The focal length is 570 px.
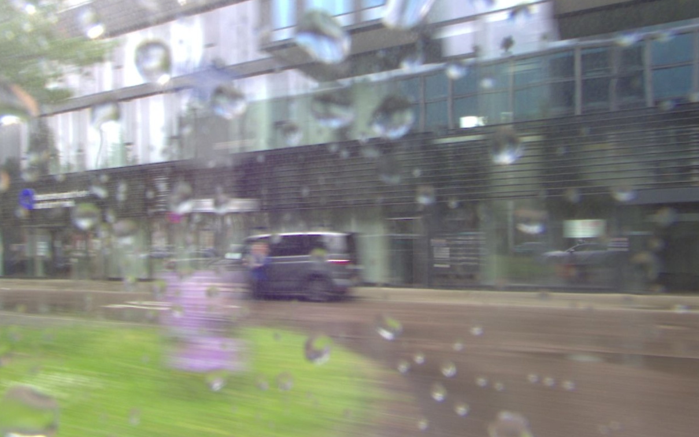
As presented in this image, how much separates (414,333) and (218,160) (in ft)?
21.0

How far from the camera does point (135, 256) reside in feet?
82.2

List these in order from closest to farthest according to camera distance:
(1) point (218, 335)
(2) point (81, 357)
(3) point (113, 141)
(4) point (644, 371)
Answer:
(1) point (218, 335)
(2) point (81, 357)
(4) point (644, 371)
(3) point (113, 141)

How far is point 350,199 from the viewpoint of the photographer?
20.1 metres

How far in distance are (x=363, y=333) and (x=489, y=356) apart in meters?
2.82

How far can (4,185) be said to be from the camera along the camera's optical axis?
28.1 m

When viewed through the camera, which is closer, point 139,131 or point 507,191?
point 507,191

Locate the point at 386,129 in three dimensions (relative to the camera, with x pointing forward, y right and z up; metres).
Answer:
(20.25, 1.23, 2.97)

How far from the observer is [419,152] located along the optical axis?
77.8 feet

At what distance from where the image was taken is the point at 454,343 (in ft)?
30.9

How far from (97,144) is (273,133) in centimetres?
978

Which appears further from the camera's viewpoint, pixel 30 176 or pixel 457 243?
pixel 30 176

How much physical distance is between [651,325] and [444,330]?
406 centimetres

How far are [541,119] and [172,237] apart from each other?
14985 mm

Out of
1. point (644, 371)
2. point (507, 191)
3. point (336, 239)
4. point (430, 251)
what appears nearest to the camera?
point (644, 371)

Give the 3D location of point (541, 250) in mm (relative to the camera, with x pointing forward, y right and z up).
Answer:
(18238, 5805, -977)

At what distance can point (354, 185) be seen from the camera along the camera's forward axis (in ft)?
68.9

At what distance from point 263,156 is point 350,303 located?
882cm

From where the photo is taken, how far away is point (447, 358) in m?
8.28

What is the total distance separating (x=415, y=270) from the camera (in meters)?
22.8

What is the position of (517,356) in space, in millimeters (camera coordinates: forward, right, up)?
(8383, 2378, -1906)

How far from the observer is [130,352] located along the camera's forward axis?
6.58m

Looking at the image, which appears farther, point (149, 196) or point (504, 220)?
point (149, 196)
